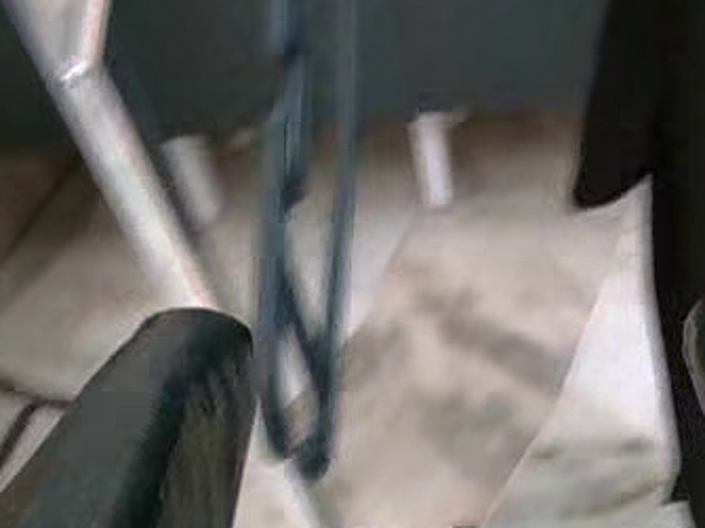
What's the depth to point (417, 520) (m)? 0.939 m
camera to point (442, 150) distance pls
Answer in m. 1.299 m
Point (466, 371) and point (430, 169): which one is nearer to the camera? point (466, 371)
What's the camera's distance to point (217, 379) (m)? 0.088 m
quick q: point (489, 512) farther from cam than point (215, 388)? yes
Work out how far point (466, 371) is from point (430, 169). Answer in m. 0.361 m
